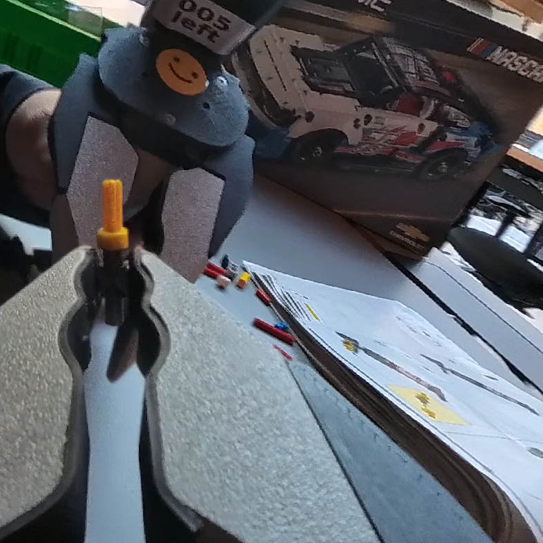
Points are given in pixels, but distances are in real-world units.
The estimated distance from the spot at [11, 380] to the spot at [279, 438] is 4.3 centimetres.
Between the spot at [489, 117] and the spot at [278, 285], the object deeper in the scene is the spot at [489, 117].
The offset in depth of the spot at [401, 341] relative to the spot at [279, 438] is 42.0 centimetres.
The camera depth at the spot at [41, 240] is 34.9 centimetres.
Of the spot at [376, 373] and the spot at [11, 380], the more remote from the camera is the spot at [376, 373].
